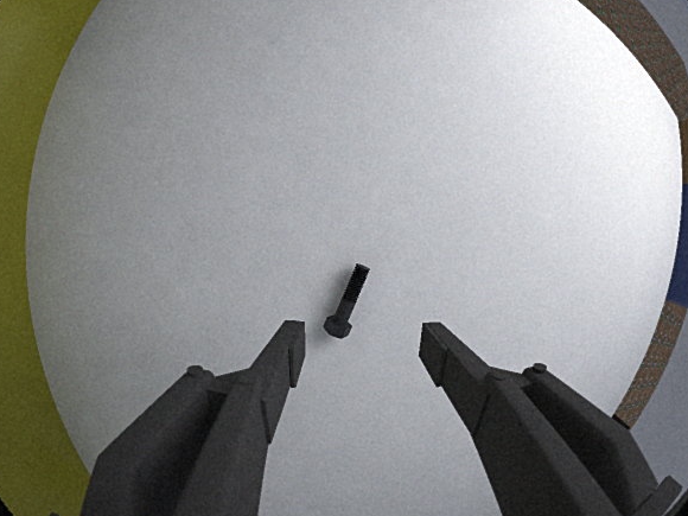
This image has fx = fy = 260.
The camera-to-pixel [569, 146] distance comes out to seven inches.
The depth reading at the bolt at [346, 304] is eight inches.
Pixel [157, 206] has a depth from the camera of eight inches.
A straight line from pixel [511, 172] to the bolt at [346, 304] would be seven inches long.
